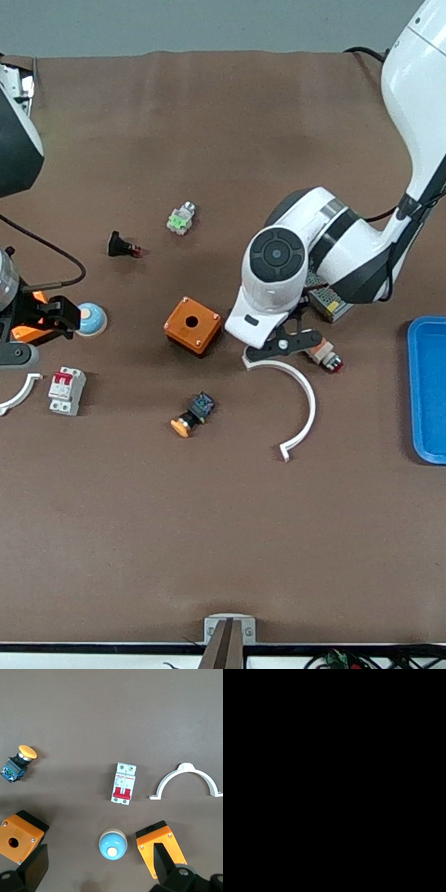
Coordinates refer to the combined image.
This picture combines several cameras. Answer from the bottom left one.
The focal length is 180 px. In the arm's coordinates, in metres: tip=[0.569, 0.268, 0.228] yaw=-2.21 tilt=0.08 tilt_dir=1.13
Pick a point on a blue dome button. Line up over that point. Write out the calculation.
Blue dome button: at (112, 844)
Where the gripper would land: (114, 798)
Offset right in the picture ≈ -0.005 m
Offset up in the picture ≈ -0.099 m
Picture right, in the arm's axes = (cos(yaw), sin(yaw)) = (cos(-2.21), sin(-2.21)) = (-0.597, -0.803)
Picture up, in the arm's axes = (-sin(yaw), cos(yaw)) = (0.803, -0.597)
Move = offset right * picture right + offset up * picture up = -0.005 * (-0.597, -0.803) + (-0.099) * (0.803, -0.597) = (-0.077, 0.063) m
New position = tip + move = (0.569, 0.268) + (-0.077, 0.063) = (0.492, 0.331) m
Distance to move = sqrt((-0.077)^2 + 0.063^2) = 0.099 m
Already lined up (within 0.02 m)? 0.099 >= 0.02, so no
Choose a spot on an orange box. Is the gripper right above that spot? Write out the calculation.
Orange box: at (149, 852)
Where the gripper would land: (114, 798)
Offset right in the picture ≈ 0.066 m
Offset up in the picture ≈ -0.103 m
Picture right, in the arm's axes = (cos(yaw), sin(yaw)) = (cos(-2.21), sin(-2.21)) = (-0.597, -0.803)
Picture up, in the arm's axes = (-sin(yaw), cos(yaw)) = (0.803, -0.597)
Move = offset right * picture right + offset up * picture up = 0.066 * (-0.597, -0.803) + (-0.103) * (0.803, -0.597) = (-0.122, 0.008) m
New position = tip + move = (0.569, 0.268) + (-0.122, 0.008) = (0.447, 0.276) m
Distance to move = sqrt((-0.122)^2 + 0.008^2) = 0.122 m
Lined up (within 0.02 m)? 0.122 >= 0.02, so no
